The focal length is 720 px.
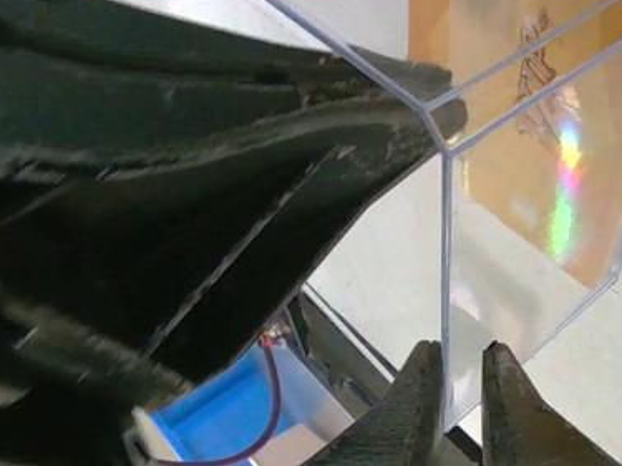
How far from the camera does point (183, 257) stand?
0.129 metres

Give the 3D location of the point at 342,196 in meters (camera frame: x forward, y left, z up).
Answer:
(0.147, -0.007, 0.007)

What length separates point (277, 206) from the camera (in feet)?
0.434

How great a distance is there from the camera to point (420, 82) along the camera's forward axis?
0.145 meters

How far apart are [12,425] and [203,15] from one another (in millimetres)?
255

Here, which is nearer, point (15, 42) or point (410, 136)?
point (15, 42)

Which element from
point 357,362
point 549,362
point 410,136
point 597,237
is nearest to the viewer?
point 410,136

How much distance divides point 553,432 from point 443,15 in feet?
0.365

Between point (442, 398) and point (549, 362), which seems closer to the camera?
point (442, 398)

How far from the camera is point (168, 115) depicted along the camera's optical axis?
10.6cm

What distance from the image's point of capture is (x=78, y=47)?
10.7 centimetres

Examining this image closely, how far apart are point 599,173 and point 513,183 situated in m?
0.028

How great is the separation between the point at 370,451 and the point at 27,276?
0.166 feet

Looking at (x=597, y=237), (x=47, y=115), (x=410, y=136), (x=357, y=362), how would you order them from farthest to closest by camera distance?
(x=357, y=362)
(x=597, y=237)
(x=410, y=136)
(x=47, y=115)

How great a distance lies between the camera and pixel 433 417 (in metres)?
0.097

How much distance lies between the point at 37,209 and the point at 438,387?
63mm

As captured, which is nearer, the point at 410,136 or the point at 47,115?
the point at 47,115

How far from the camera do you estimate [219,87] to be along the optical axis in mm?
116

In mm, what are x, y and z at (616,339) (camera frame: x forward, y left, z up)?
(189, -86, -30)

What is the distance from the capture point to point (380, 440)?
0.292ft

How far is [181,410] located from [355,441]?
0.688m

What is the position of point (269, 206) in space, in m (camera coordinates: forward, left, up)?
(0.131, 0.007, 0.005)

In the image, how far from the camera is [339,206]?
0.149 m
